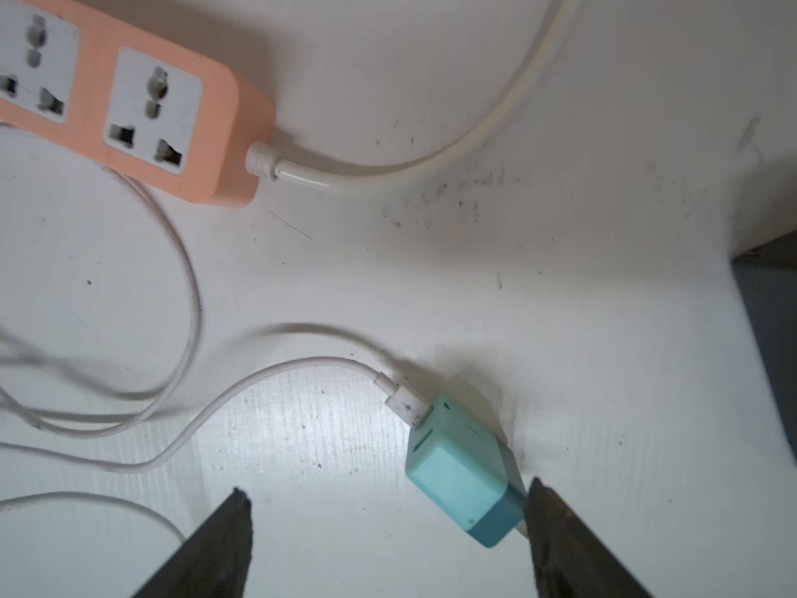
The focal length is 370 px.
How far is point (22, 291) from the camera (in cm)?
18.9
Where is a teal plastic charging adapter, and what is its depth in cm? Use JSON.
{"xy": [462, 468], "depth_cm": 14.0}
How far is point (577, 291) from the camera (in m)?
0.167
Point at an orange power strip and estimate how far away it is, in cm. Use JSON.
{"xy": [111, 91], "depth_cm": 14.0}
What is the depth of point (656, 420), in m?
0.173
